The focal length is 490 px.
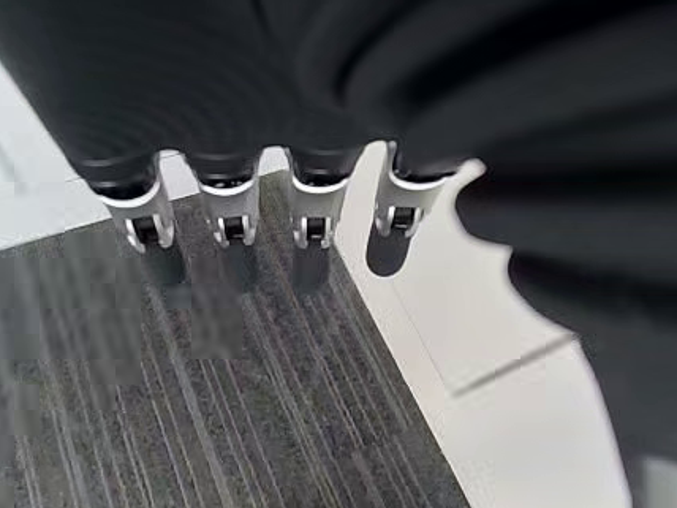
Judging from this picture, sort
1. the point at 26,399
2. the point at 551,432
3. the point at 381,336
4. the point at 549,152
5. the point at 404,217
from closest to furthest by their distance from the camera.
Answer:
the point at 549,152, the point at 404,217, the point at 551,432, the point at 26,399, the point at 381,336

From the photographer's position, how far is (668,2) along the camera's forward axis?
46 millimetres

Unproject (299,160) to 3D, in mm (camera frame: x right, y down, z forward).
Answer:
(-10, -24, 135)

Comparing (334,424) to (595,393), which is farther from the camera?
(334,424)

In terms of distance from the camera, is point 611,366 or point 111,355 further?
point 111,355

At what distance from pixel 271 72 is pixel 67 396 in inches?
22.81

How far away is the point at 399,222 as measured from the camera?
15.6cm

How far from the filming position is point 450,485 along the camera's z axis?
0.562 meters

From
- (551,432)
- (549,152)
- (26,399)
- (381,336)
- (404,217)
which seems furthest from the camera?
(381,336)

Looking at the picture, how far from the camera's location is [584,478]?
41.1 cm

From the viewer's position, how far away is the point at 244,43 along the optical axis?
2.51 inches

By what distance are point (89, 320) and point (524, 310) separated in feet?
1.574

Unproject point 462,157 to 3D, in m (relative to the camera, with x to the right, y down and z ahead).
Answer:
(0.016, -0.012, 0.067)

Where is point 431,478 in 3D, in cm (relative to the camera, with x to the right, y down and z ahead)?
(11.0, 26.3, 56.3)

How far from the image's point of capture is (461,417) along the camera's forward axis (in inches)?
21.70

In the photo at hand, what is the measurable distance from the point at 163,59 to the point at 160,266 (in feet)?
0.350

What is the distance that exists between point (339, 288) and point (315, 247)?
0.480m

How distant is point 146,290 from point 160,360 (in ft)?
0.307

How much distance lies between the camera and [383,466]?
56.1 centimetres

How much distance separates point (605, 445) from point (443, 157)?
400 mm

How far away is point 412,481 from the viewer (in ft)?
1.832

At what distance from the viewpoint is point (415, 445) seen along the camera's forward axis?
22.79 inches

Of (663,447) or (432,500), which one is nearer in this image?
(663,447)
